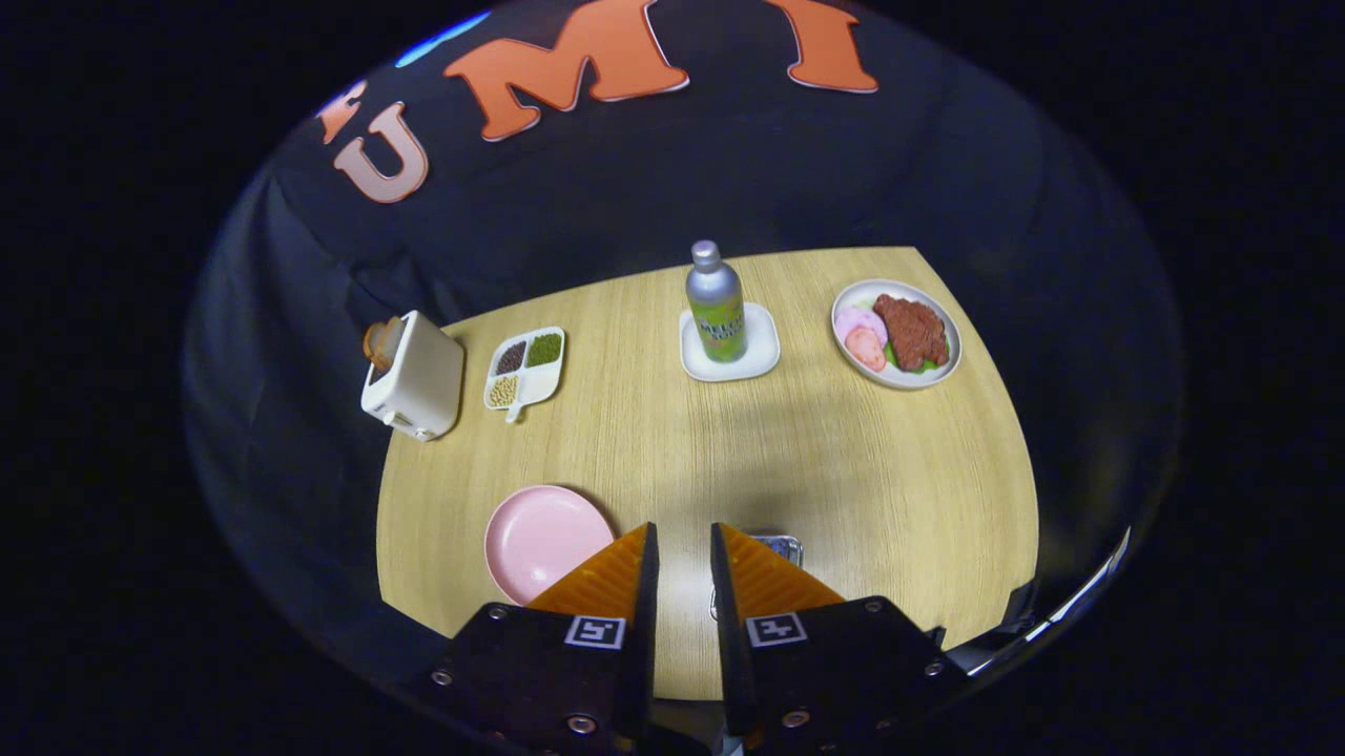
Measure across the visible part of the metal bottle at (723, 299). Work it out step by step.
True size ~ 5.8 cm
Opposite edges: (689, 307), (742, 296)
Size in pixels = sqrt((742 - 689)**2 + (307 - 296)**2) = 54 px
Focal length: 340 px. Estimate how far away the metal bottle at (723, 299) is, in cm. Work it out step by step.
Distance = focal length * true size / size in pixels = 340 * 5.8 / 54 = 36.5 cm
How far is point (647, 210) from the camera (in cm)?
55.6
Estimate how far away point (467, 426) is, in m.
0.510
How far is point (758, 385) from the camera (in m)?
0.434
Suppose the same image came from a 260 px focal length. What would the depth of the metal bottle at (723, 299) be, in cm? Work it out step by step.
Distance = focal length * true size / size in pixels = 260 * 5.8 / 54 = 27.9 cm
